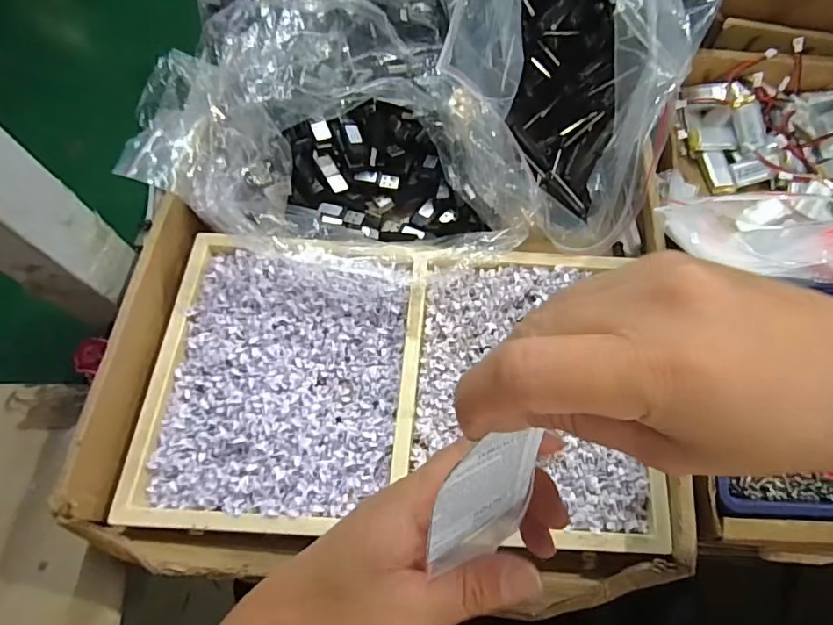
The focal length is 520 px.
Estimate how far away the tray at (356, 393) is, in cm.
34.0
